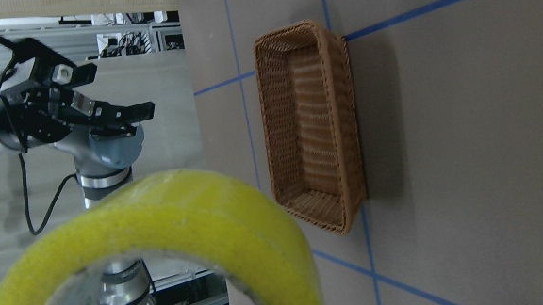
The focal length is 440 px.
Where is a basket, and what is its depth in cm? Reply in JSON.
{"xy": [307, 128], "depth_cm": 83.6}
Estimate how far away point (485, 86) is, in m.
0.491
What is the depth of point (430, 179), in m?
0.588
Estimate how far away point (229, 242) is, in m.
0.124
